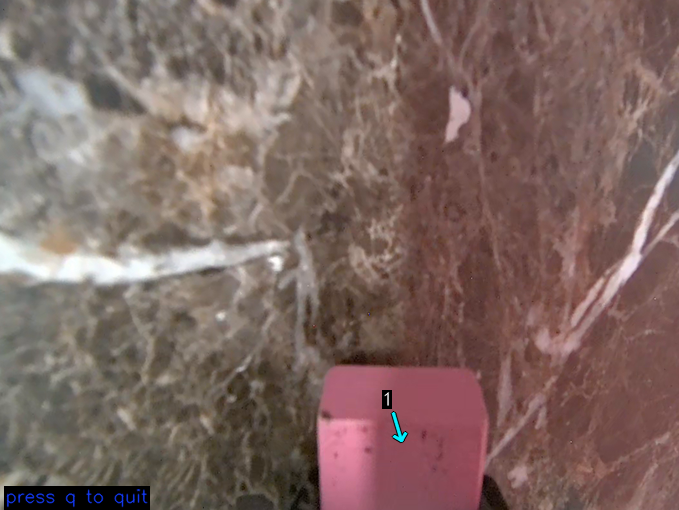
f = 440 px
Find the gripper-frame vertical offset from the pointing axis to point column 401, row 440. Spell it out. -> Three centimetres up.
